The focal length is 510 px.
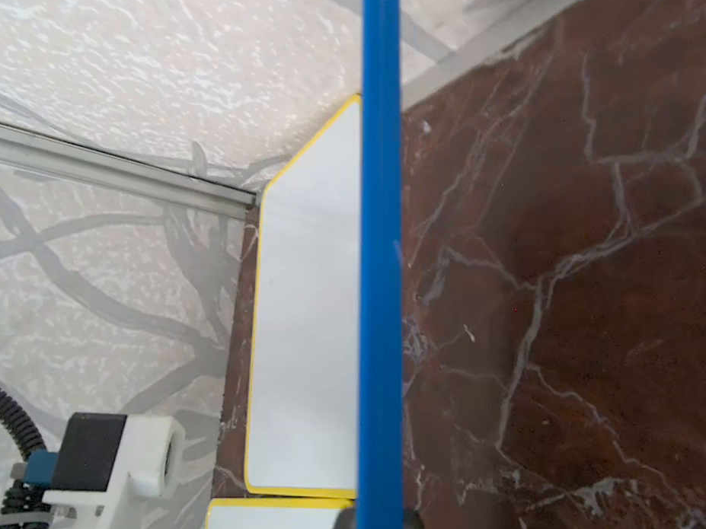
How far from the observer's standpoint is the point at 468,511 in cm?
27.0

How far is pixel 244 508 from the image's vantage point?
19.48 inches

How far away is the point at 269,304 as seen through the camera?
1.713ft

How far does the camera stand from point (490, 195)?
0.289 m

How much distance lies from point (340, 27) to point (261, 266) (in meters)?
0.270

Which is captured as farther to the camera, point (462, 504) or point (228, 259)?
point (228, 259)

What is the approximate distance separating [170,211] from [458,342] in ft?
1.572

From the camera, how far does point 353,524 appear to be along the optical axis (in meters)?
0.087

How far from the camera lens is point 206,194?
66.6 centimetres

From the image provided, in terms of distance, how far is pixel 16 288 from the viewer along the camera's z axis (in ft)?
1.871

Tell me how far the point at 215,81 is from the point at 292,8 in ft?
0.413

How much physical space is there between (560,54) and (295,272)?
0.299 meters

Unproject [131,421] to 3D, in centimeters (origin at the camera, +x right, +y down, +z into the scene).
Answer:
(-9.8, 6.4, 23.7)

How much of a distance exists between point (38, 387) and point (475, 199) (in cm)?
51.5

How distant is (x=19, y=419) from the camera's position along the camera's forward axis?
25.3 cm

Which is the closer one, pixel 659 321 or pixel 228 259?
pixel 659 321

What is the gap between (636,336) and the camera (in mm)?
207

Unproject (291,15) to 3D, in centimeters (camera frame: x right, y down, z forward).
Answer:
(-4.3, -16.5, 35.9)

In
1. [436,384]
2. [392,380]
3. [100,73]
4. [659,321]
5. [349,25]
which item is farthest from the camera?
[100,73]

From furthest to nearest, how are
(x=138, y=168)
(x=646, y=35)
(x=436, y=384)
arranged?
1. (x=138, y=168)
2. (x=436, y=384)
3. (x=646, y=35)

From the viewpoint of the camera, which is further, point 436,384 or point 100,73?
point 100,73

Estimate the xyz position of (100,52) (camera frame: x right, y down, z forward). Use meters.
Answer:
(-0.208, -0.164, 0.424)

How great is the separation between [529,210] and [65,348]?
534mm
